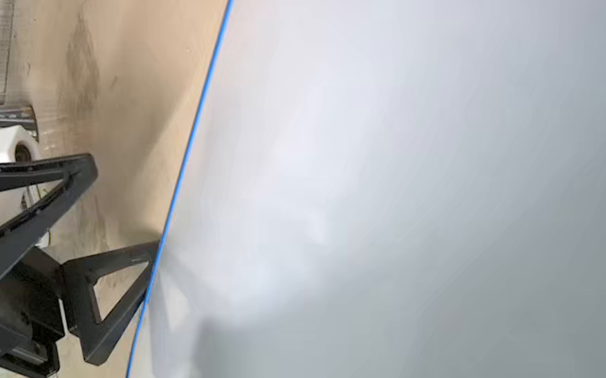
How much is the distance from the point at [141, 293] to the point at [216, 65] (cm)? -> Around 15.5 cm
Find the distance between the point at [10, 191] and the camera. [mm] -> Around 220 mm
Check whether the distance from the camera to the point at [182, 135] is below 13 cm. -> No
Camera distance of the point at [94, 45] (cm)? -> Around 35.3 cm
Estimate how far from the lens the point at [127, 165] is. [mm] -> Around 329 mm
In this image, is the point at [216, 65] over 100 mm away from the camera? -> Yes
